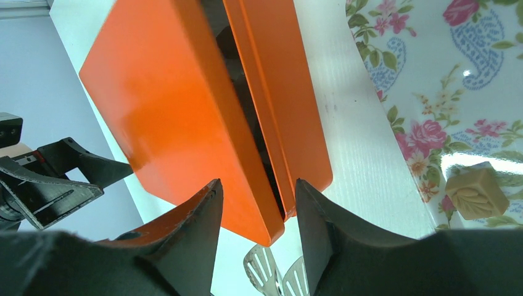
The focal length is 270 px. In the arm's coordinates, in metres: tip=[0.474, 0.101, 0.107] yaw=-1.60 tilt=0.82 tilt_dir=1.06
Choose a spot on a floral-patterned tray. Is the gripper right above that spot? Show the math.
Floral-patterned tray: at (440, 47)
Spot straight below the gripper: (339, 131)
Gap right in the image ≈ 0.050 m
Gap up in the image ≈ 0.066 m
Image right, in the arm's axes = (cos(yaw), sin(yaw)) = (cos(-1.60), sin(-1.60)) = (-0.029, -1.000)
Image up, in the arm's axes = (-sin(yaw), cos(yaw)) = (1.000, -0.029)
Move = gap right · image right + gap up · image up = 0.050 · (-0.029, -1.000) + 0.066 · (1.000, -0.029) = (0.065, -0.052) m
Goal = tip + move = (0.474, 0.101) + (0.065, -0.052) = (0.539, 0.049) m
Distance to move = √(0.065² + (-0.052)²) = 0.083 m
Lined up (within 0.02 m)? 0.083 ≥ 0.02, so no
